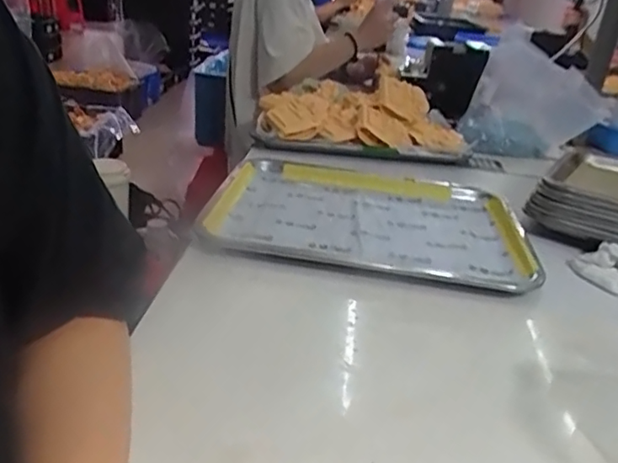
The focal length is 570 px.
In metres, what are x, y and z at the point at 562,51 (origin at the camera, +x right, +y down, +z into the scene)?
(0.972, -0.688, 2.189)

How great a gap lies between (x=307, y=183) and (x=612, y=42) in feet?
3.472

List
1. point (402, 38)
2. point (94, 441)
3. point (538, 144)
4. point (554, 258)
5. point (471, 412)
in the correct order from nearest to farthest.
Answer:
1. point (94, 441)
2. point (471, 412)
3. point (554, 258)
4. point (538, 144)
5. point (402, 38)

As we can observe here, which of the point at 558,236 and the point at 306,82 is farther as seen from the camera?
the point at 306,82

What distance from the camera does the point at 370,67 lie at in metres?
1.450

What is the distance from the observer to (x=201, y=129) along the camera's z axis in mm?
1741

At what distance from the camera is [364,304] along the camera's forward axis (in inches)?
20.01

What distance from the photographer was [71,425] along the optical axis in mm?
295

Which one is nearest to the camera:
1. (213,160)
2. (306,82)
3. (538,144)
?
(538,144)

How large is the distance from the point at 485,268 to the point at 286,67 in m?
0.795

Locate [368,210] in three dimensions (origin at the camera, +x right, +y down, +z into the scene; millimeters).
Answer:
(74, -27, 717)

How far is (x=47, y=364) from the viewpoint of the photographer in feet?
1.062

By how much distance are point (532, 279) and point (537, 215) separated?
0.171 m

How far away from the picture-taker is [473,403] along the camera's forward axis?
1.402 ft

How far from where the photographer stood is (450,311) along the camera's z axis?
0.516 metres

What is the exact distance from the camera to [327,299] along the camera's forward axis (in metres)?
0.519

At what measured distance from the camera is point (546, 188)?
26.26 inches

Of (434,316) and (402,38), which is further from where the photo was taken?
(402,38)

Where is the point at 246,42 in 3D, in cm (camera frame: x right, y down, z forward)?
(-14.5, -43.8, 132.6)

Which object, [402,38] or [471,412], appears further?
[402,38]

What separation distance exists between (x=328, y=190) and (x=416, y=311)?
0.277 metres

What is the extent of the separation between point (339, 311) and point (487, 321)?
0.428 ft

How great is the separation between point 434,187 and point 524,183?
8.85 inches
